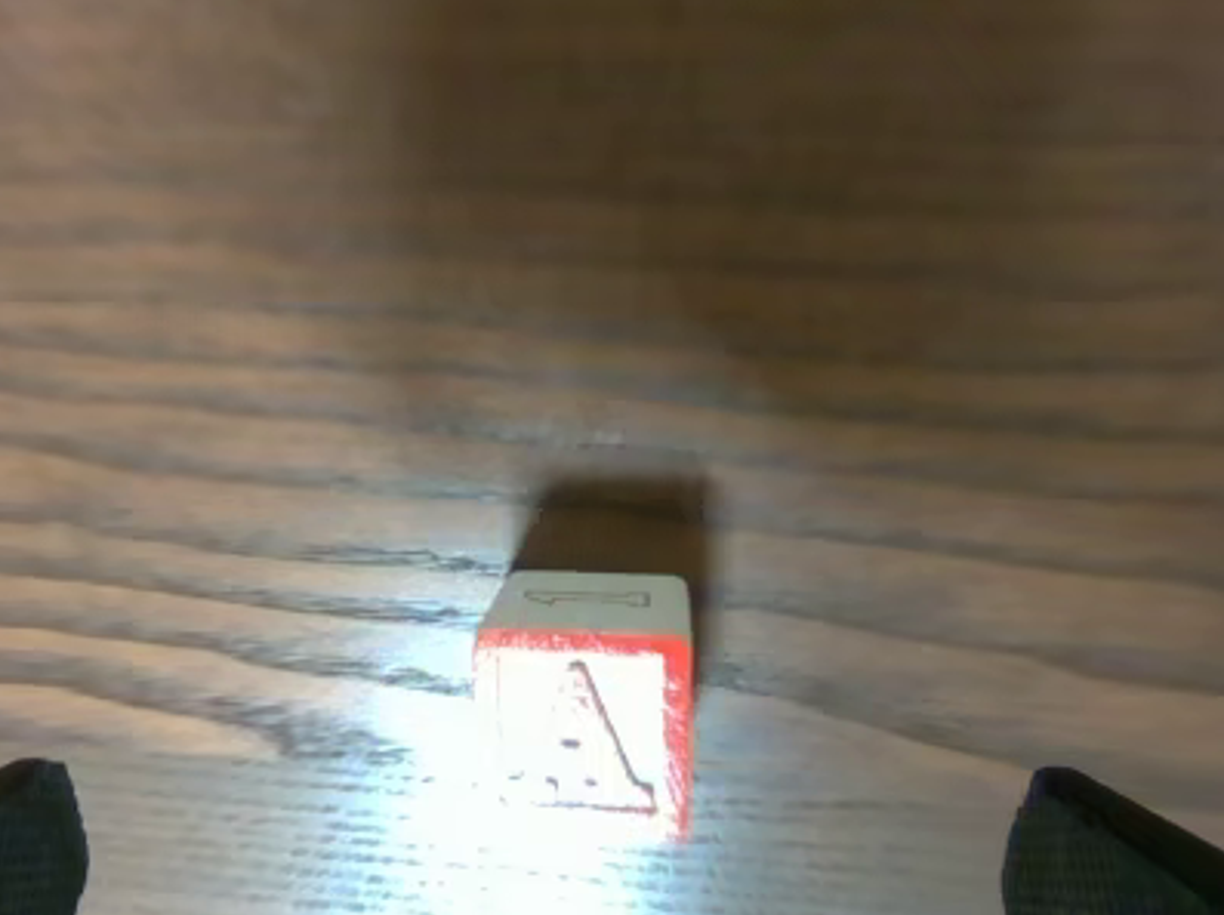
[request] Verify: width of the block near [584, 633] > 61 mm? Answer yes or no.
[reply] no
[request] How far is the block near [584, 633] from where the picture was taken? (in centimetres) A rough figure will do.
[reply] 13
